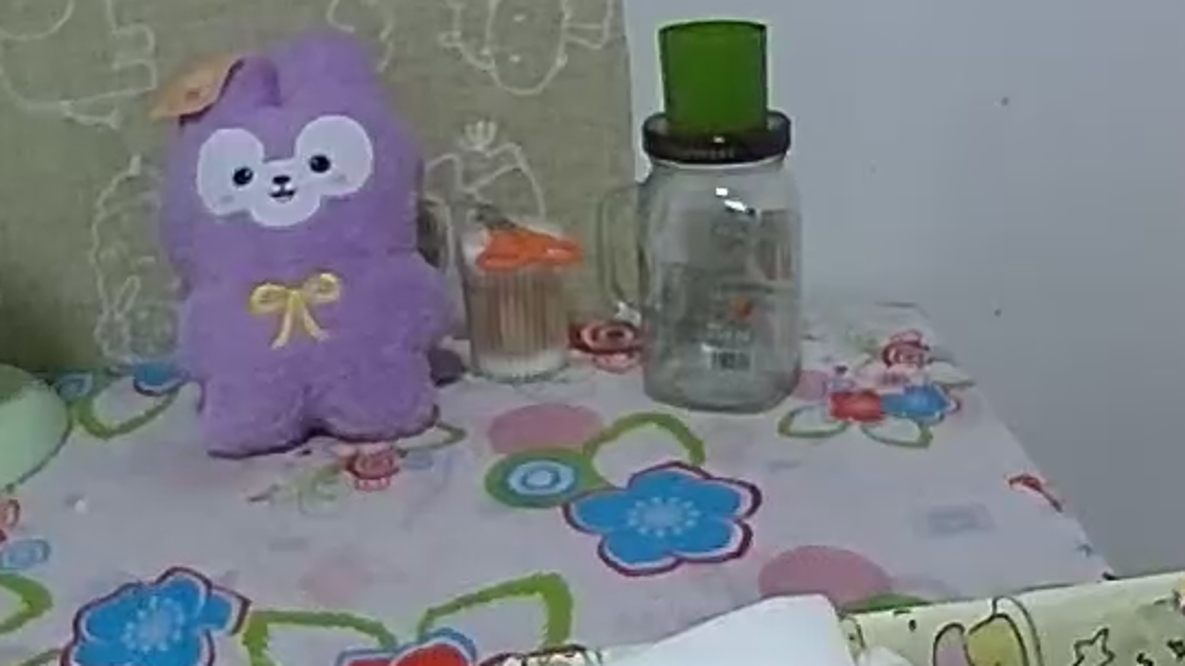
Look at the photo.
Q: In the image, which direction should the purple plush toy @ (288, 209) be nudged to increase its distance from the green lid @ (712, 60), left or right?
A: left
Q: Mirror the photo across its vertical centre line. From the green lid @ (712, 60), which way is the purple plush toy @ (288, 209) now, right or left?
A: right
